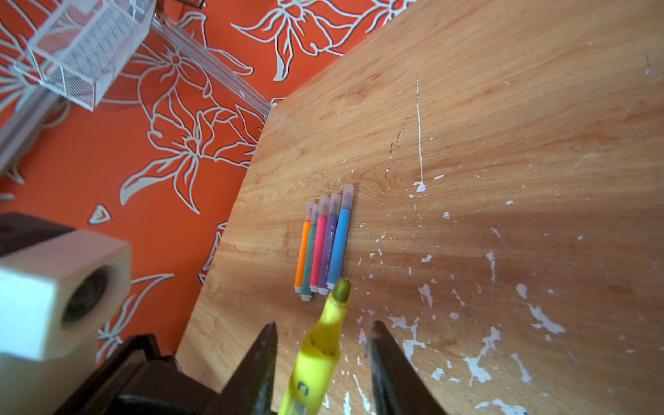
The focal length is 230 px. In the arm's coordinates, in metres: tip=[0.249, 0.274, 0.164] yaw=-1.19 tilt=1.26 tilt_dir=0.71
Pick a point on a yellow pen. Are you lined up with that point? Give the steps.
Yellow pen: pixel (319, 353)
Where the gripper would land if lowered straight down: (321, 333)
Offset right in the picture ≈ 0.005 m
Offset up in the picture ≈ -0.007 m
Picture right, in the arm's axes = (cos(yaw), sin(yaw)) = (cos(-1.19), sin(-1.19)) = (0.372, -0.928)
Picture up, in the arm's axes = (-sin(yaw), cos(yaw)) = (0.928, 0.372)
Move = offset right × picture right + offset up × picture up = 0.005 × (0.372, -0.928) + (-0.007) × (0.928, 0.372) = (-0.005, -0.007) m
Target = tip + move = (0.249, 0.274) + (-0.005, -0.007) = (0.244, 0.267) m
Length of the move = √((-0.005)² + (-0.007)²) = 0.009 m
Lined up (within 0.02 m)? 0.009 < 0.02, so yes
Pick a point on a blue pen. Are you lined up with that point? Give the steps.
Blue pen: pixel (349, 191)
Where the gripper would land if lowered straight down: (321, 333)
Offset right in the picture ≈ -0.080 m (measured in the arm's xy plane; from this camera angle, the point appears right of the landing spot)
Offset up in the picture ≈ 0.195 m
Picture right, in the arm's axes = (cos(yaw), sin(yaw)) = (cos(-1.19), sin(-1.19)) = (0.372, -0.928)
Picture up, in the arm's axes = (-sin(yaw), cos(yaw)) = (0.928, 0.372)
Move = offset right × picture right + offset up × picture up = -0.080 × (0.372, -0.928) + 0.195 × (0.928, 0.372) = (0.151, 0.147) m
Target = tip + move = (0.249, 0.274) + (0.151, 0.147) = (0.400, 0.421) m
Length of the move = √(0.151² + 0.147²) = 0.211 m
Lined up (within 0.02 m)? 0.211 ≥ 0.02, so no
